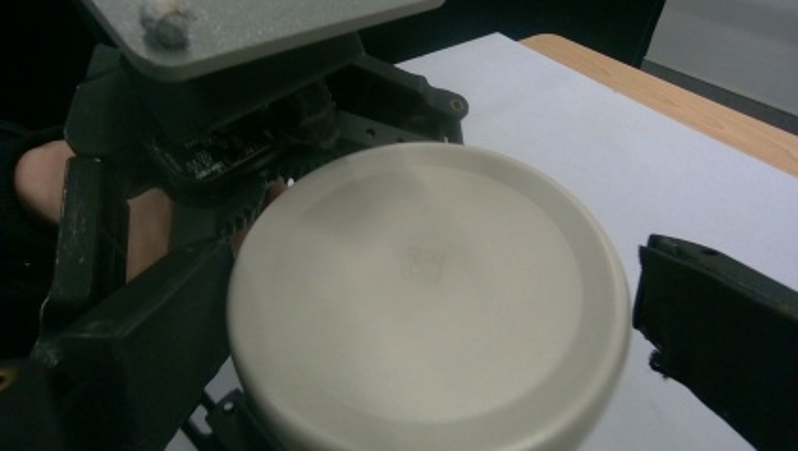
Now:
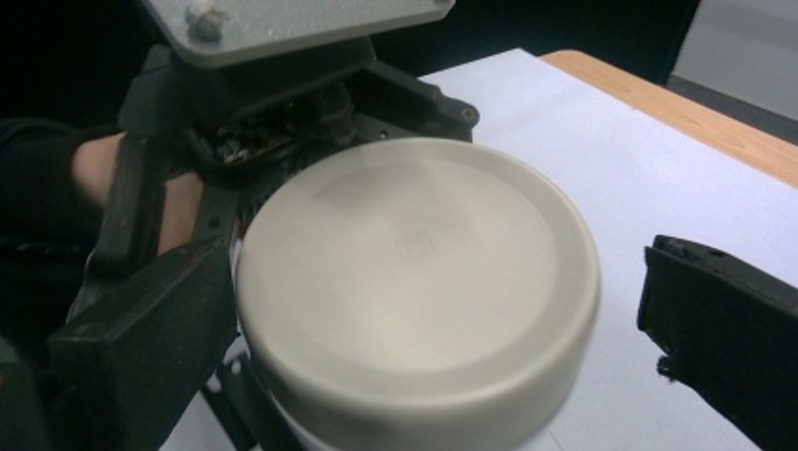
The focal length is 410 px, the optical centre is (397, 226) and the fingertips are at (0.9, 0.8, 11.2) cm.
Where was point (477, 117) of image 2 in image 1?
[466, 108]
